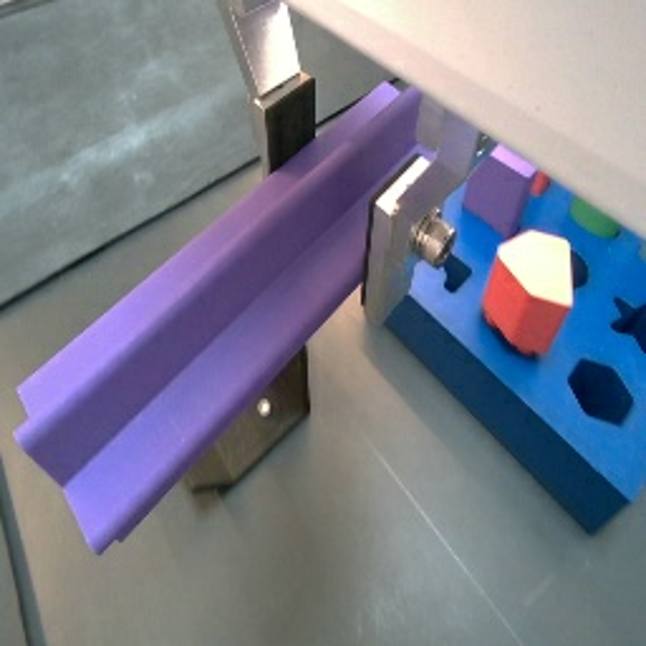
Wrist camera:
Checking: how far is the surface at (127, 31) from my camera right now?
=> 456 mm
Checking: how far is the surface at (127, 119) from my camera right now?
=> 454 mm
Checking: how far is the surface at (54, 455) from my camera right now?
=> 94 mm
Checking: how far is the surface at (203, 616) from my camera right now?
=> 266 mm
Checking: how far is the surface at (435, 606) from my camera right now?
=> 264 mm
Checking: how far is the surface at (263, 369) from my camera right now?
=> 113 mm
